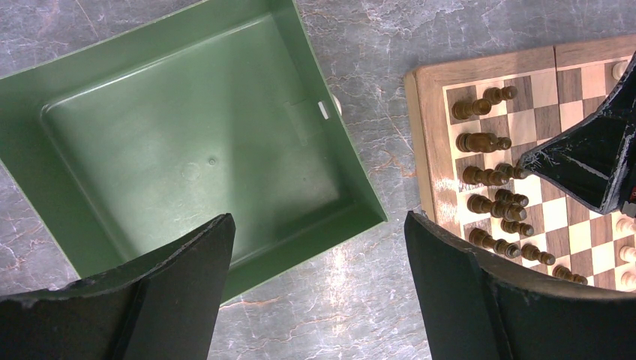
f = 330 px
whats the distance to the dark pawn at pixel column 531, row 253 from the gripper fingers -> I estimate 0.260 meters.
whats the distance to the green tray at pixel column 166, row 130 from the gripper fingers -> I estimate 0.170 meters.
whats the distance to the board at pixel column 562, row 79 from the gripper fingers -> I estimate 0.299 meters.
